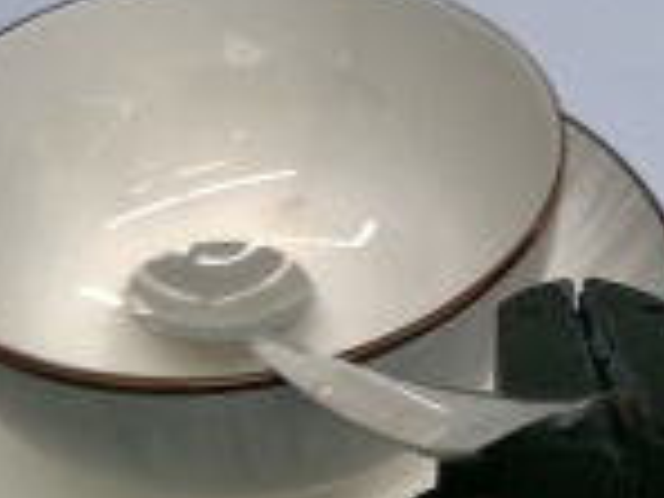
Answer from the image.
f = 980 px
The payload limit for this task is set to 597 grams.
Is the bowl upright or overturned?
Upright
Give me the range from the camera to the spoon at [226, 293]. (in centimeters) Round it. Number only.
21
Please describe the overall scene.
A glossy, pale bowl with a brown rim stands on a pale dish with a dark edge. A pale spoon rests with its head inside the bowl and its handle extending over the rim towards the dark gripper jaws at the lower right. The background is a plain, light bluish surface.
Let me know the depth of the spot at [473, 437]. (in centimeters) Round it. Number only.
8
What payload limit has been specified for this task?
597 grams
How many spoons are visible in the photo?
One spoon
